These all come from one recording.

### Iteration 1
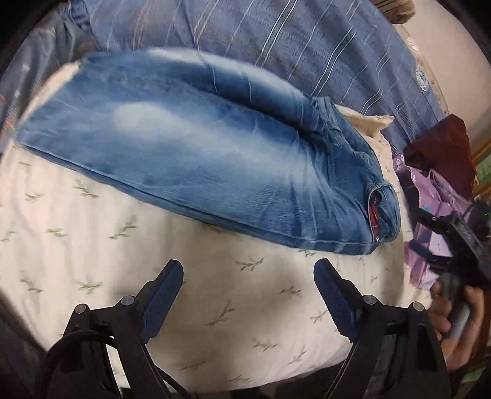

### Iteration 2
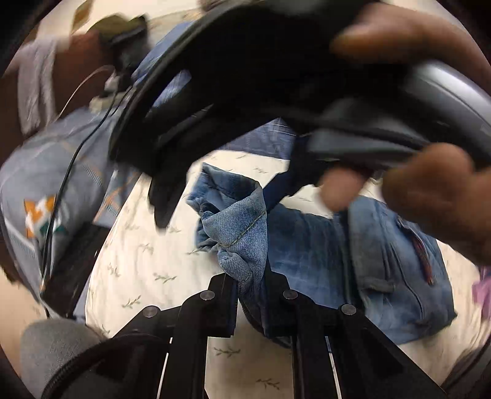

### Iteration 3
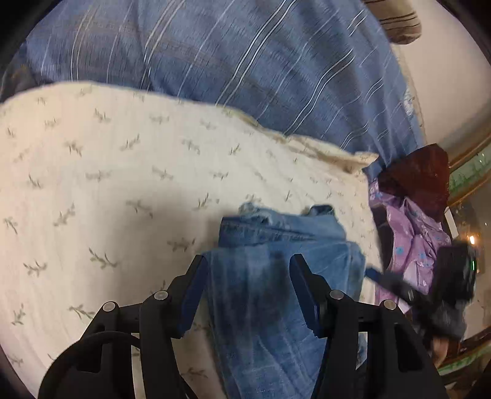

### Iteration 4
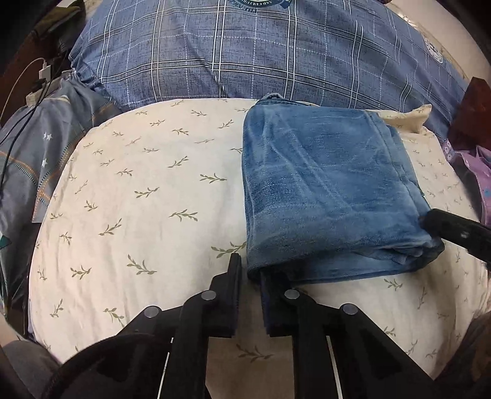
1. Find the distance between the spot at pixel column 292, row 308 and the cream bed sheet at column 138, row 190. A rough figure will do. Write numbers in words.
eighteen centimetres
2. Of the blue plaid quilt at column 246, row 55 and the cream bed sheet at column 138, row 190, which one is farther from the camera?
the blue plaid quilt
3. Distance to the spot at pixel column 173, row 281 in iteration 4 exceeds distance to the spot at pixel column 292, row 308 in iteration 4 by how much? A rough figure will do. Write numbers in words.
five centimetres
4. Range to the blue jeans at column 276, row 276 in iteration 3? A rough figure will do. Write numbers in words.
thirteen centimetres
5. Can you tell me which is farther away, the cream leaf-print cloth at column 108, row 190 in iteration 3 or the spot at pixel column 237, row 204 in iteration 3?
the spot at pixel column 237, row 204 in iteration 3
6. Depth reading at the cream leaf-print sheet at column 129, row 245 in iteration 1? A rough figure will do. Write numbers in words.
sixteen centimetres
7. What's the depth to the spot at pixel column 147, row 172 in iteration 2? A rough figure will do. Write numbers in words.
nine centimetres
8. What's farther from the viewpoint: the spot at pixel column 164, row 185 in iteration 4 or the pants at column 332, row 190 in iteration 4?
the spot at pixel column 164, row 185 in iteration 4
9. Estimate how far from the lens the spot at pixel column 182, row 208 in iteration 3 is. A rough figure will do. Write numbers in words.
eighteen centimetres
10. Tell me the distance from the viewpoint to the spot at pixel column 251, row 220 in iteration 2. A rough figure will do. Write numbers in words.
eleven centimetres
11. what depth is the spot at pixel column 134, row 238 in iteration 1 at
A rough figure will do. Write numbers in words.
seventeen centimetres
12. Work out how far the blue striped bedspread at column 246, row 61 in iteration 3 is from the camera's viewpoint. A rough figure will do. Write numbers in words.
twenty-five centimetres
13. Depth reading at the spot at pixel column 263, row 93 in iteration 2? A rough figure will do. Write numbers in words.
six centimetres
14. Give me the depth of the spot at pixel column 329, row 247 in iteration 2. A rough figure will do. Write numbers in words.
eighteen centimetres
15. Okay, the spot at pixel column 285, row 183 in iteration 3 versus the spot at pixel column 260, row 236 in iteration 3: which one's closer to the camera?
the spot at pixel column 260, row 236 in iteration 3
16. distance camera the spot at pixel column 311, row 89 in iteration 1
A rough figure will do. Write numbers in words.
fifty-two centimetres
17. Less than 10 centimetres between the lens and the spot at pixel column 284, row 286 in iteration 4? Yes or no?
yes
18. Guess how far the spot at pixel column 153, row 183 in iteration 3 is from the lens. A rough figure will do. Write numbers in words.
seventeen centimetres
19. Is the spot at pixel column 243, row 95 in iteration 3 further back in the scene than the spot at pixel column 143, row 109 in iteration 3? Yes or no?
yes
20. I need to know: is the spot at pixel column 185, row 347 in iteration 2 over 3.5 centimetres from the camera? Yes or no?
yes
